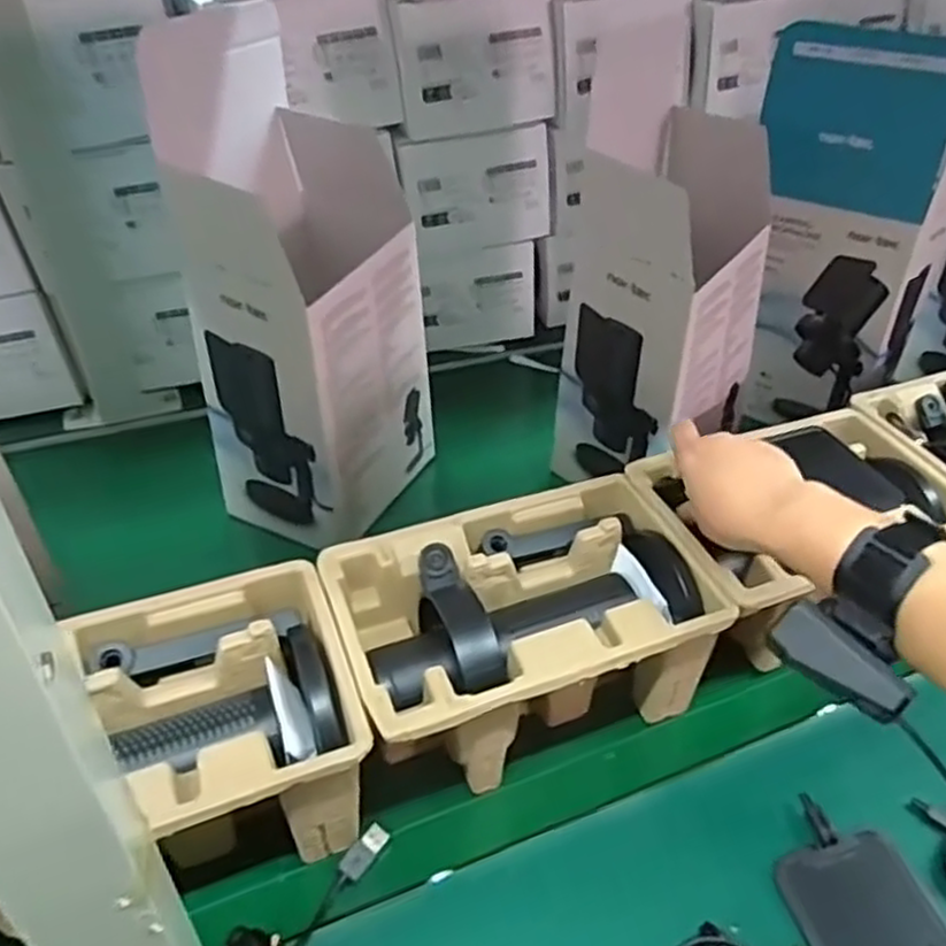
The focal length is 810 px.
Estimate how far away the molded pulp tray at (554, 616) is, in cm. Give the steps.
Endpoints: (371, 726), (733, 604)
Actual span ≈ 24.8 cm
Span in pixels = √((733 − 371)² + (726 − 604)²) = 382 px
Depth = focal length × actual span / span in pixels = 810 × 24.8 / 382 = 52.6 cm
